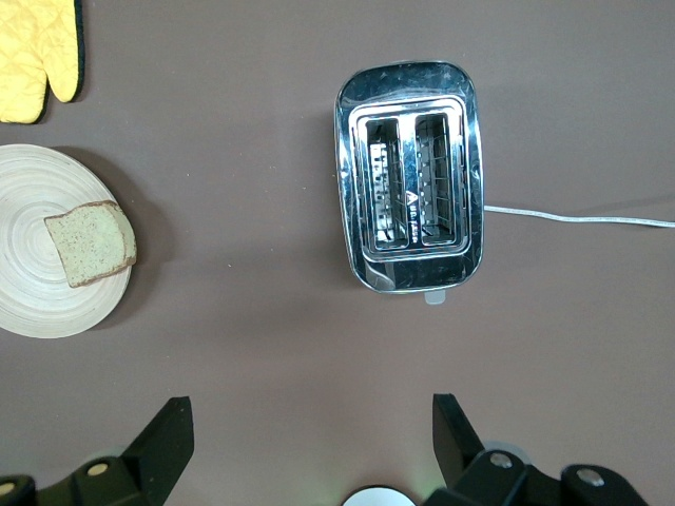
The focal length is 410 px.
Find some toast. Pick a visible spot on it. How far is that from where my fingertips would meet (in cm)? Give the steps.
Where the fingertips would meet: pixel (313, 403), depth ≈ 16.4 cm
Toast: pixel (93, 242), depth ≈ 60.7 cm
Forward = object depth − fingertip depth = 60.7 − 16.4 = 44.3 cm
Right of the fingertips ≈ -35.9 cm
Down from the fingertips ≈ -7.7 cm
Total distance = √(forward² + right² + down²) = √(44.3² + (-35.9)² + (-7.7)²) = 57.5 cm
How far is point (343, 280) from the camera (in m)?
0.65
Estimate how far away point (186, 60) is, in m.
0.60
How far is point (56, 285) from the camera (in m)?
0.65
